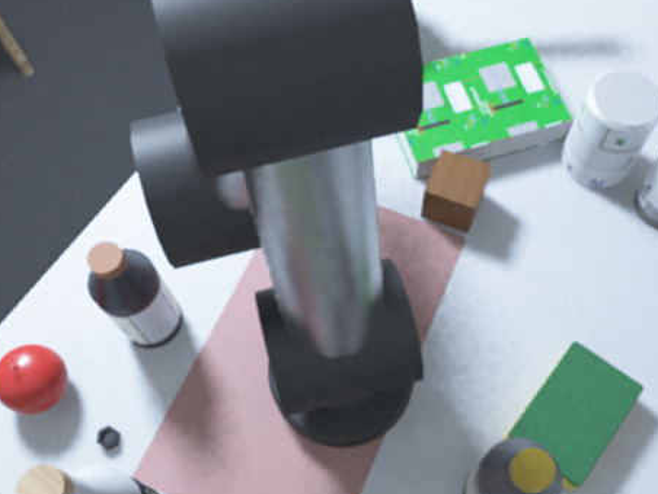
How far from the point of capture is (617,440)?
25.65 inches

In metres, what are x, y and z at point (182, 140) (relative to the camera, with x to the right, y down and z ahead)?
(-0.093, -0.067, 0.457)

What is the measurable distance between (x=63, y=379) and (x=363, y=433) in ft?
0.94

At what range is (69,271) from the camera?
0.76 meters

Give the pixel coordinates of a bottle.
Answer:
[513, 485]

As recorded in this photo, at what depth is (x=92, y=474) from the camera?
19.65 inches

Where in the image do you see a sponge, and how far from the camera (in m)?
[577, 411], 0.636 m

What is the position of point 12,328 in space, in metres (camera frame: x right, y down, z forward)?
(-0.326, 0.084, 0.732)

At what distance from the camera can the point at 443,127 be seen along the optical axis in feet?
2.54

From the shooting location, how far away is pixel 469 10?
0.89m

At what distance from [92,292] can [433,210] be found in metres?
0.35

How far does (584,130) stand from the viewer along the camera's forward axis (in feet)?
2.35

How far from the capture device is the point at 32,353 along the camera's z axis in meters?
0.66

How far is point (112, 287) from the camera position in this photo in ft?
2.00

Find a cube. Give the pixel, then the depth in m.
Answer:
[454,190], 0.717 m
